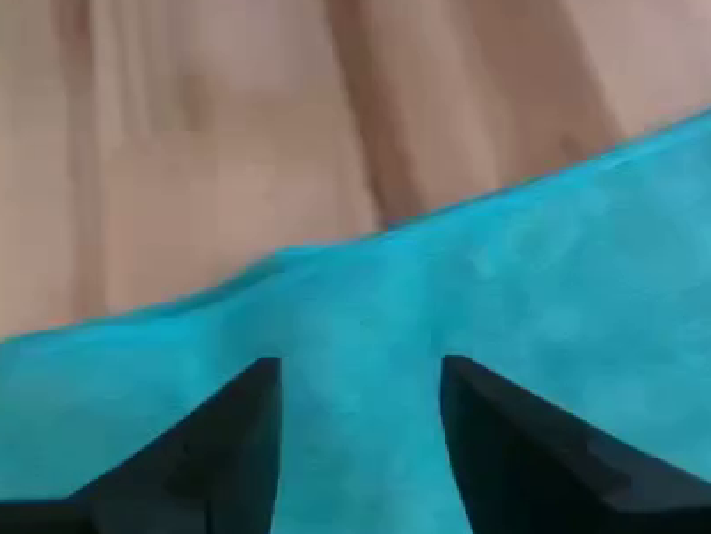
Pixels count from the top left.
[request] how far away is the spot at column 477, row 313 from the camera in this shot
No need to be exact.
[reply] about 175 mm
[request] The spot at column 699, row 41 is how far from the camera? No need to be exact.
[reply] about 213 mm
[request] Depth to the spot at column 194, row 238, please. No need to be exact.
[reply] about 181 mm
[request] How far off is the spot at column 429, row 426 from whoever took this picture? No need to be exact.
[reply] about 162 mm
